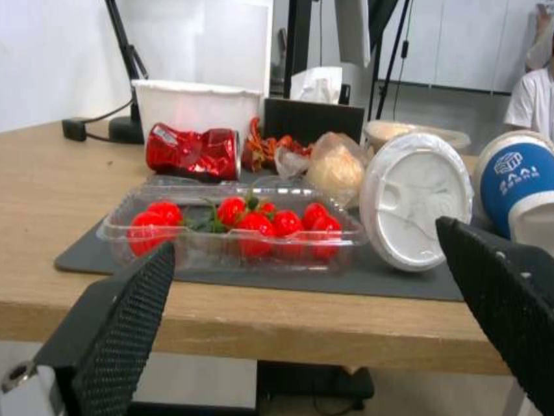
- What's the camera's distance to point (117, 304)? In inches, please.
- Maybe 3.2 inches.
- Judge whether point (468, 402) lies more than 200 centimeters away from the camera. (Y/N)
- N
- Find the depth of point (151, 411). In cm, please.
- Around 99.2 centimeters.
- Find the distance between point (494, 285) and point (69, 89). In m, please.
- That's roughly 0.935 meters.
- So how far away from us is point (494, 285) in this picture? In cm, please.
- 8.6 centimeters.
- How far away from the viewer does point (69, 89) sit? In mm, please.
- 784 millimeters from the camera.
